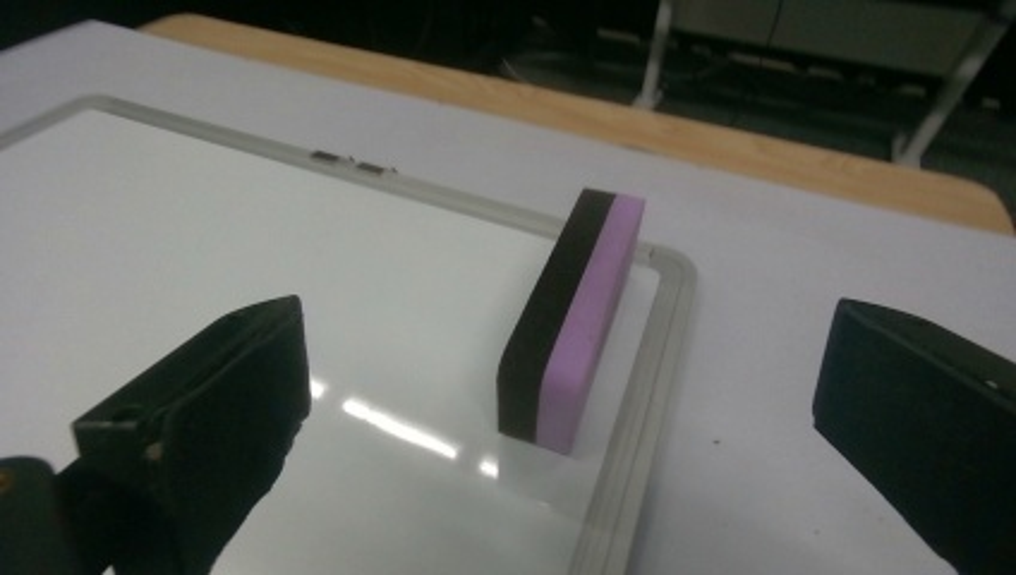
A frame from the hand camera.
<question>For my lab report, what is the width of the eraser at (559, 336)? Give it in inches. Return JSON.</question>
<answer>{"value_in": 1.2}</answer>
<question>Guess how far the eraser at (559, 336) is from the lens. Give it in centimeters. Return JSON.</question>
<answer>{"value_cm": 17.7}</answer>
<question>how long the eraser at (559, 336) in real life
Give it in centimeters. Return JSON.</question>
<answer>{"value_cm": 11.1}</answer>
